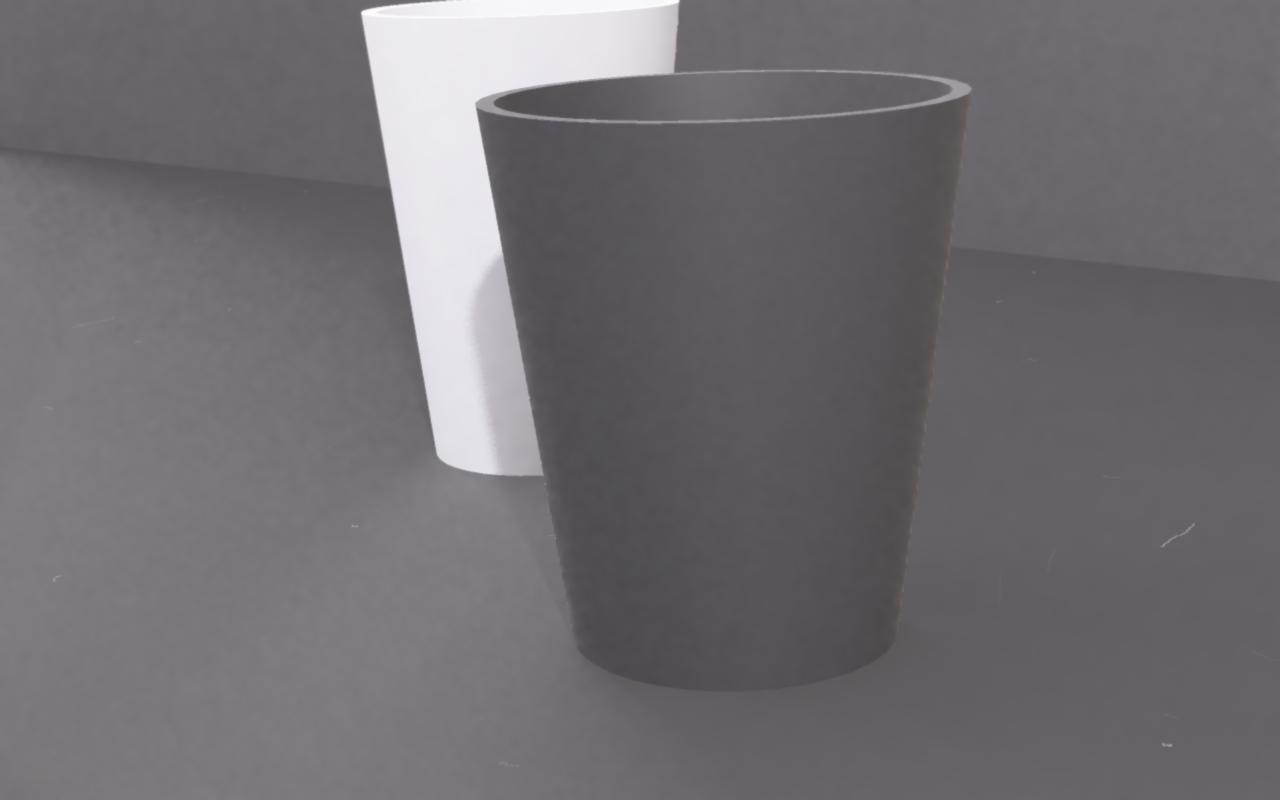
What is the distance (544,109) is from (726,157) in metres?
0.068

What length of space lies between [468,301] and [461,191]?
2.5 cm

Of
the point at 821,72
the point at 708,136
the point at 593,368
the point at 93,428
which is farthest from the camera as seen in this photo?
the point at 93,428

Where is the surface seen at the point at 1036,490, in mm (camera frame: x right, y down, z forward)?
(84, 19, 431)

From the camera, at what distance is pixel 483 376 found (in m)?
0.449

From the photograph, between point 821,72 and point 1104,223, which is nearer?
point 821,72

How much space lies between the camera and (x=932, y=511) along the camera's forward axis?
420 millimetres

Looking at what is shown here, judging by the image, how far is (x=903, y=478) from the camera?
333 mm

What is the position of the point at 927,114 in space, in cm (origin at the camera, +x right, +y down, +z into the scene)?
(4.4, -4.3, 30.9)

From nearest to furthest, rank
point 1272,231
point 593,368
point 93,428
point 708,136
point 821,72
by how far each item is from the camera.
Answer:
1. point 708,136
2. point 593,368
3. point 821,72
4. point 93,428
5. point 1272,231

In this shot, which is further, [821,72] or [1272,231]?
[1272,231]

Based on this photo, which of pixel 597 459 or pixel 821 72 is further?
pixel 821 72

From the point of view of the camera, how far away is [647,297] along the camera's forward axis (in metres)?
0.308

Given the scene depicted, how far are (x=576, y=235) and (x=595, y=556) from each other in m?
0.055

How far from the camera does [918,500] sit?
42.7 centimetres

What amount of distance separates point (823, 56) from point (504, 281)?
32.4 centimetres

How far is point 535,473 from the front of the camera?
1.492ft

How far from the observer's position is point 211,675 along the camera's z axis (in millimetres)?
345

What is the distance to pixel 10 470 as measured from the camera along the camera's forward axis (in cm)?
47.4

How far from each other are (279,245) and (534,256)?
18.21 inches

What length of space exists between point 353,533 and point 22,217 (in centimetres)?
49.2

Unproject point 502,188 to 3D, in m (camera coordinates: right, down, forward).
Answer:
(-0.022, -0.034, 0.323)

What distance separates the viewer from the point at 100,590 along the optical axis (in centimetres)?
38.9
